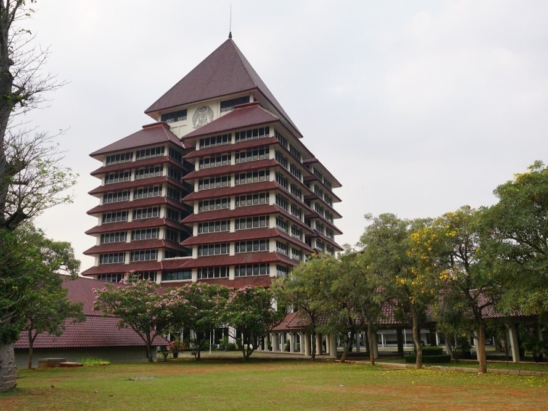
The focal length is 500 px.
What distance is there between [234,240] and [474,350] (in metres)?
30.7

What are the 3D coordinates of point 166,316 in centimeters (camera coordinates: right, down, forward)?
(-850, 873, 3964)

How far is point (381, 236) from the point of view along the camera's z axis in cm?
3109

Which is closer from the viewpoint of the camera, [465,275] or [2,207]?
[2,207]

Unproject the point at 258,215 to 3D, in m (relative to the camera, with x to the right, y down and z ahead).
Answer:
(-1.96, 1.25, 63.90)

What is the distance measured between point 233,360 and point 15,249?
98.1 ft

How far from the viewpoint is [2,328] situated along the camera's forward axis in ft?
54.4

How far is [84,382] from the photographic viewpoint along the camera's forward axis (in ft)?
71.2

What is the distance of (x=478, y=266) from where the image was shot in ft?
81.9

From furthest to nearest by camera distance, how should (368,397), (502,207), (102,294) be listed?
(102,294) > (502,207) > (368,397)

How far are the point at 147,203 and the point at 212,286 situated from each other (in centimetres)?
3163

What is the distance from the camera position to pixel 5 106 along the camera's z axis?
1743 cm

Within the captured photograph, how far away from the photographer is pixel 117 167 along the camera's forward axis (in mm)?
74455

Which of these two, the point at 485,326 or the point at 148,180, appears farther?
the point at 148,180

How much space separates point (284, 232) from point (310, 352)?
18487 mm

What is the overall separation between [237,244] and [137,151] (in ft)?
76.6

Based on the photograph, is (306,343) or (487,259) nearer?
(487,259)

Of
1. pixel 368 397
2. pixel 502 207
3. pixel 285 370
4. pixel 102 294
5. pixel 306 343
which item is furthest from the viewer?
pixel 306 343

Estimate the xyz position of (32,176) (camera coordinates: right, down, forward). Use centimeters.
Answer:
(-802, -96, 1669)

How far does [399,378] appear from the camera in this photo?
77.0 ft

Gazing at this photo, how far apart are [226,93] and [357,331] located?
48.6 meters

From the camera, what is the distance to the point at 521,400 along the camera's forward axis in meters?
15.1

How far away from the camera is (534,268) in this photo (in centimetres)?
2179
